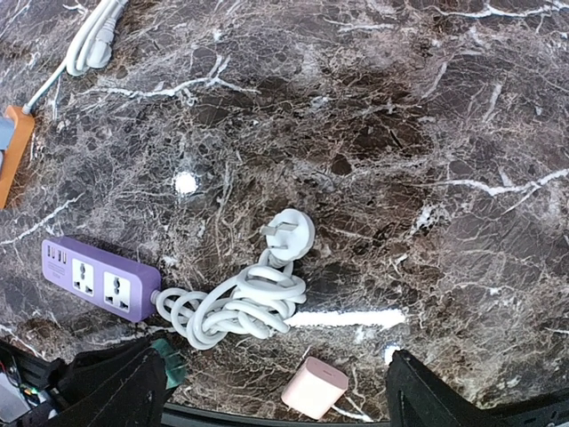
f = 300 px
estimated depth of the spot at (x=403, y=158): 22.2 centimeters
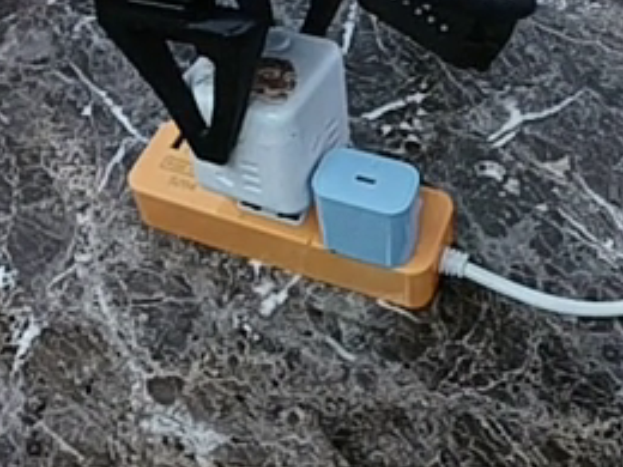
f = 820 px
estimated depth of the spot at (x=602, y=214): 40.2 centimeters
